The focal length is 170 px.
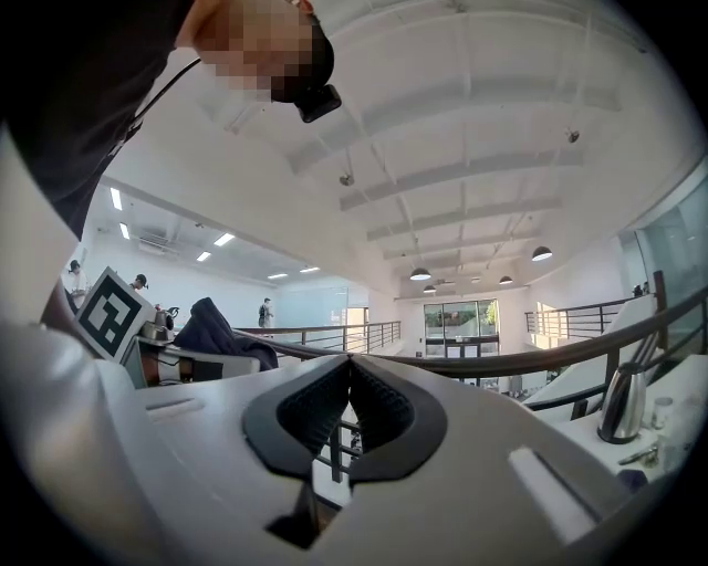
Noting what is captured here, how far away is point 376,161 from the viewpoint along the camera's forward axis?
2475mm

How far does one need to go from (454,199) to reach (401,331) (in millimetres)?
5862

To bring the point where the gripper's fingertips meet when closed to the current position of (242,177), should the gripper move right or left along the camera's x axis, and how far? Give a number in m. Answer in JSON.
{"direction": "left", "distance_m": 1.390}

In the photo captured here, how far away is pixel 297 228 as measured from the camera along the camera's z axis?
2547 mm

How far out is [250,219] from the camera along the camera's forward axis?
1853 mm

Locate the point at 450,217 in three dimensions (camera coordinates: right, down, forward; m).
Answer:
(2.470, -1.585, 3.663)

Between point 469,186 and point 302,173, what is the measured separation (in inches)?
128.85

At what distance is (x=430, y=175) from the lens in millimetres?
2587

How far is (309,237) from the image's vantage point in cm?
278.9

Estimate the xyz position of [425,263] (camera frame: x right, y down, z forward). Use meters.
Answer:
(2.943, -0.676, 6.340)

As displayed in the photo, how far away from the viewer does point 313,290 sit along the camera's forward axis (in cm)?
681.1

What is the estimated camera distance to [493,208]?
312.3 centimetres

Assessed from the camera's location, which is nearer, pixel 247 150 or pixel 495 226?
pixel 247 150

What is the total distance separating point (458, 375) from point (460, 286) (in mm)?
6471

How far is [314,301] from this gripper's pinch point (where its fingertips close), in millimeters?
6761

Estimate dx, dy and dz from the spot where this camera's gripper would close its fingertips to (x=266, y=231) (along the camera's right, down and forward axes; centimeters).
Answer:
(-114.8, -71.2, 194.3)

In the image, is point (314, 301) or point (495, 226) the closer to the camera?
point (495, 226)

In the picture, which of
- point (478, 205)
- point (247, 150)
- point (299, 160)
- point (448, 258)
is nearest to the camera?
point (247, 150)

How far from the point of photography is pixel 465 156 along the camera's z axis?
2081 mm

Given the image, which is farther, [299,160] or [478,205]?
[478,205]

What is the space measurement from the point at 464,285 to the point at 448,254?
4.390ft

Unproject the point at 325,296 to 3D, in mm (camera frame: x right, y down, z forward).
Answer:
(-1040, 651, 6532)

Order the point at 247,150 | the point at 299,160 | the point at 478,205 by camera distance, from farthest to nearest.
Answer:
the point at 478,205, the point at 299,160, the point at 247,150

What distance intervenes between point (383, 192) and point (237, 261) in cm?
609.4

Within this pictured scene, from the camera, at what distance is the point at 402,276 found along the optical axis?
7506mm

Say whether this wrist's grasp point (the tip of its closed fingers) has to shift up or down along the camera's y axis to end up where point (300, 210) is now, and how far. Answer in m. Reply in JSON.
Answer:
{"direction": "up", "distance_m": 1.227}

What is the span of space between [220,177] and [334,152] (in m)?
1.572
